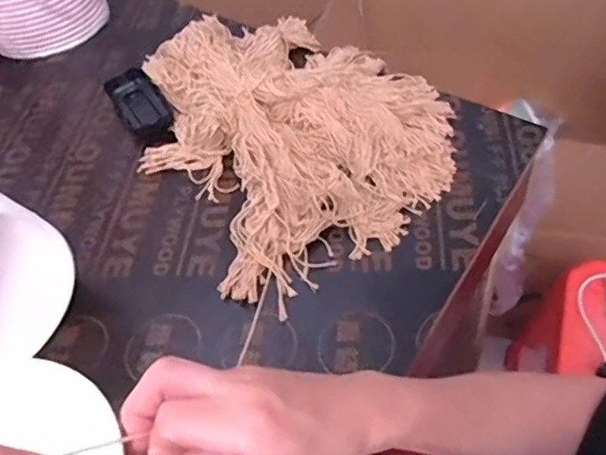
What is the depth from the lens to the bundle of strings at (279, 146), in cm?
59.0
